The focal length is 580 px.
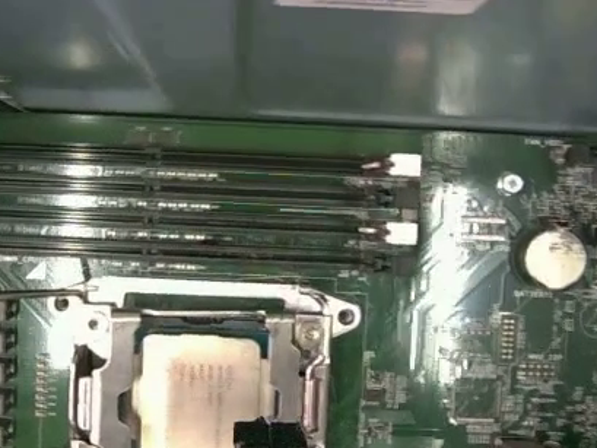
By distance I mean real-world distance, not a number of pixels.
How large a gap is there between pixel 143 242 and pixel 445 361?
0.109 metres

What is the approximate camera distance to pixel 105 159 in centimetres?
18.6

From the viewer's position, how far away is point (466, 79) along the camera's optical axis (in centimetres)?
13.8

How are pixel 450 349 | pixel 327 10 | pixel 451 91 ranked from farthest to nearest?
pixel 450 349, pixel 451 91, pixel 327 10

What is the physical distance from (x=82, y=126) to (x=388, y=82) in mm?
102

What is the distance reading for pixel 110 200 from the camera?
18.6cm

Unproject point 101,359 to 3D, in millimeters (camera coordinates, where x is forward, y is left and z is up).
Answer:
(186, 66, -45)

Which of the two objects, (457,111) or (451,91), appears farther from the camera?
(457,111)

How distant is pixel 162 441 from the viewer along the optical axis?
0.603 ft

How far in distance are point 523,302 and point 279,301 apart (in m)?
0.083

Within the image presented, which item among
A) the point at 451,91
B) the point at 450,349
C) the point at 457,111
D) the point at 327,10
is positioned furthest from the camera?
the point at 450,349

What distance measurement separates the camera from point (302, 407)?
0.190m

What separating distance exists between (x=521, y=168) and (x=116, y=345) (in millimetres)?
147

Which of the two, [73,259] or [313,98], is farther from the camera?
[73,259]

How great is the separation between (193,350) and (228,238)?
0.038 m

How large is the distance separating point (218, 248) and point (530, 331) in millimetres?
109

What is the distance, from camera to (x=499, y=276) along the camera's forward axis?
202 mm

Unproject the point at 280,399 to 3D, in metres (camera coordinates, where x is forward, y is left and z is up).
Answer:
(0.188, 0.006, -0.057)

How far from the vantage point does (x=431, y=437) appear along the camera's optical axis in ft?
0.662

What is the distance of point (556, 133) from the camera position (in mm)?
201

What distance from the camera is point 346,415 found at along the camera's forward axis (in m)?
0.198

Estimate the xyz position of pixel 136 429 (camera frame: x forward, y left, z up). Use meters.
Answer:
(0.183, 0.053, -0.067)

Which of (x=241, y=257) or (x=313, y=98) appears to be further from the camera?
(x=241, y=257)
